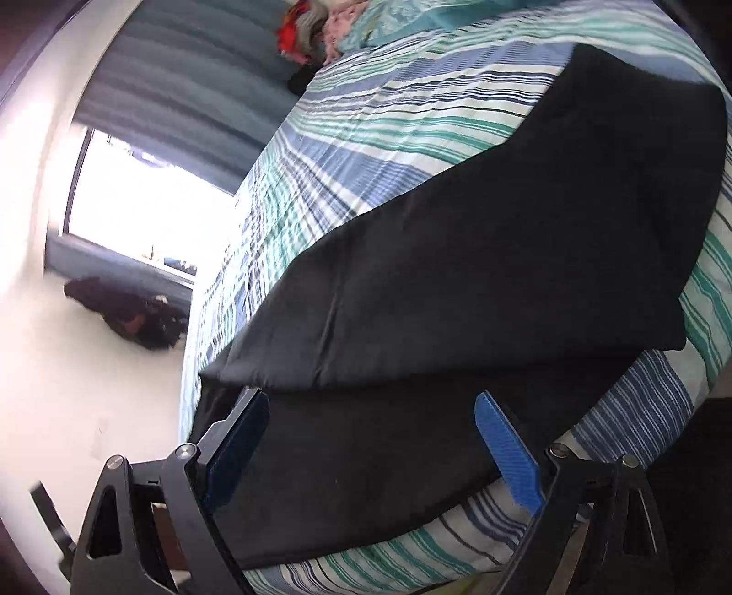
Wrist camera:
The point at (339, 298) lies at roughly 21.6 cm from the camera.
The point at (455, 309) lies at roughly 13.8 cm from the camera.
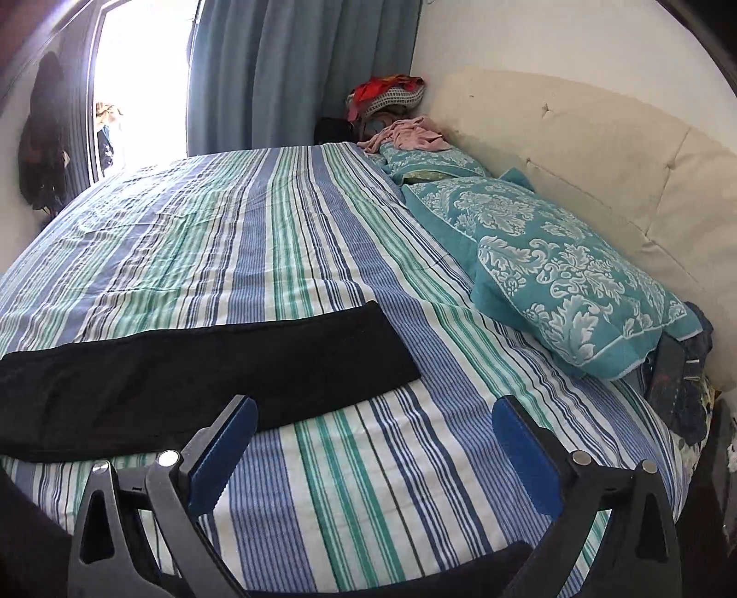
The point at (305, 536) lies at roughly 16.0 cm from the camera.
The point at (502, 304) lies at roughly 36.0 cm from the camera.
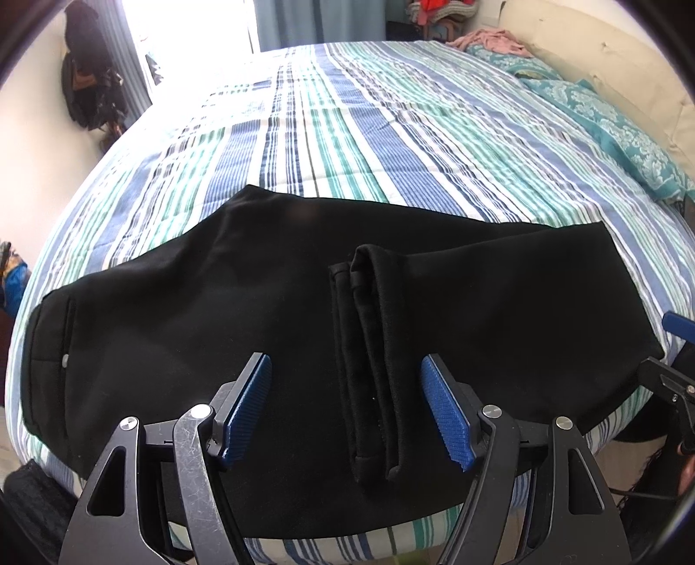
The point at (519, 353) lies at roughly 13.5 cm from the camera.
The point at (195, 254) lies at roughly 18.8 cm from the camera.
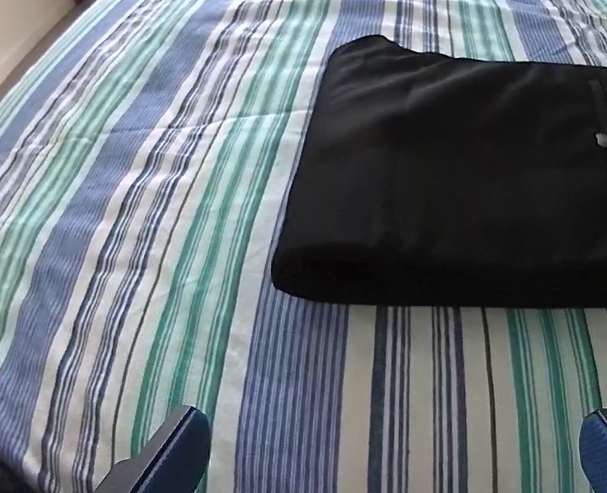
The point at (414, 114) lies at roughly 28.2 cm from the camera.
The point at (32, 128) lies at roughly 48.0 cm from the camera.
